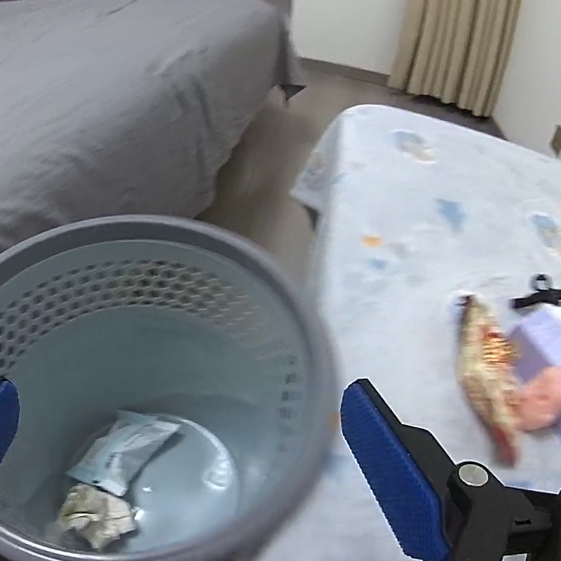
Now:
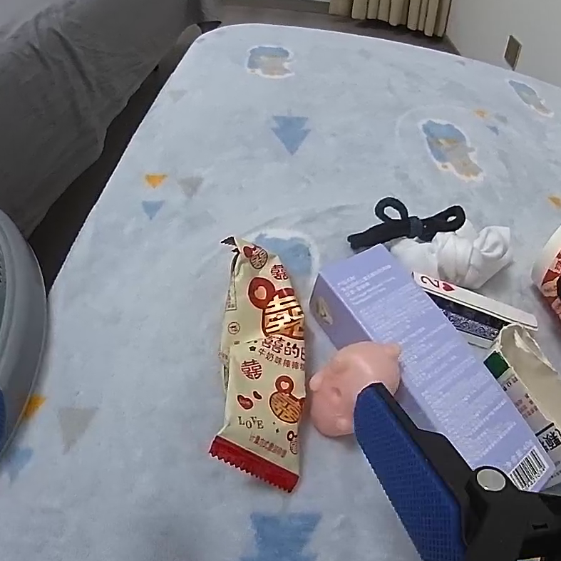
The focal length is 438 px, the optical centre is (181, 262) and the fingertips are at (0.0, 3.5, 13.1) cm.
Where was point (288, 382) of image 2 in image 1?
[511, 393]
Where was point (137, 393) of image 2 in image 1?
[416, 406]
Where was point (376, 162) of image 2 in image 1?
[512, 243]
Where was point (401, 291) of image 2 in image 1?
[560, 337]
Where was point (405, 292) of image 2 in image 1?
out of view
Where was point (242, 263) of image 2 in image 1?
[474, 312]
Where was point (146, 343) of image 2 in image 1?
[411, 370]
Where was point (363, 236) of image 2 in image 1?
[524, 300]
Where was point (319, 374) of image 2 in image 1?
[529, 387]
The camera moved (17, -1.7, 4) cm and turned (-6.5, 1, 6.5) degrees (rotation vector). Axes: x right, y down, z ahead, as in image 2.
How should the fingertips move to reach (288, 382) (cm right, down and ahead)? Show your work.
Same point in image 1: (511, 393)
Lens distortion: too large to triangulate
Depth ≈ 18.5 cm
Right of the camera ≈ 4.7 cm
Down from the camera ≈ 5.3 cm
From the fingertips = (right, down, depth) - fingertips = (4.7, 5.3, 18.5) - (0.0, 3.5, 13.1) = (4.7, 1.8, 5.4) cm
Would the fingertips close on that exact spot? no
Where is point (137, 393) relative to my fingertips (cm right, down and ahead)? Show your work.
Same point in image 1: (416, 406)
Lens distortion: too large to triangulate
Depth ≈ 20.3 cm
Right of the camera ≈ -2.1 cm
Down from the camera ≈ 6.3 cm
From the fingertips = (right, down, depth) - fingertips = (-2.1, 6.3, 20.3) - (0.0, 3.5, 13.1) = (-2.1, 2.8, 7.2) cm
Would the fingertips close on that exact spot? no
